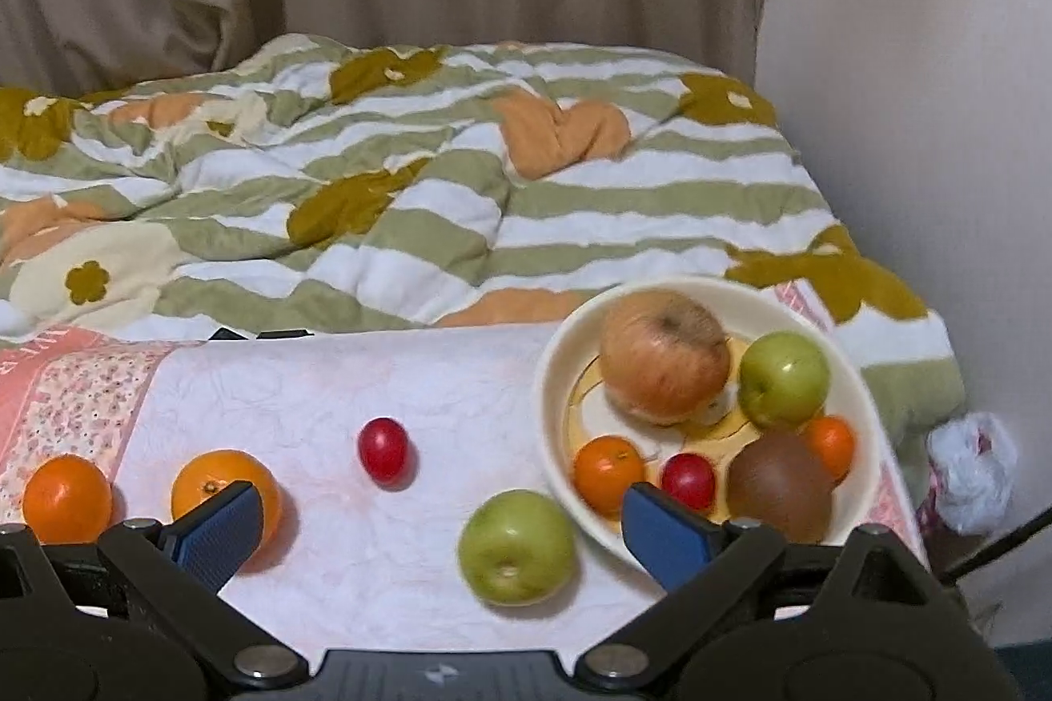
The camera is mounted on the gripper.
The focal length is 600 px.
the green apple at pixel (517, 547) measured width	5.3 cm
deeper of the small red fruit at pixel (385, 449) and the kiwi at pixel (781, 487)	The small red fruit
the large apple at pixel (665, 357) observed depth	27.6 cm
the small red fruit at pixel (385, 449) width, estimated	2.6 cm
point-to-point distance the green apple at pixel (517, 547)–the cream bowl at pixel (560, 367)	11.7 cm
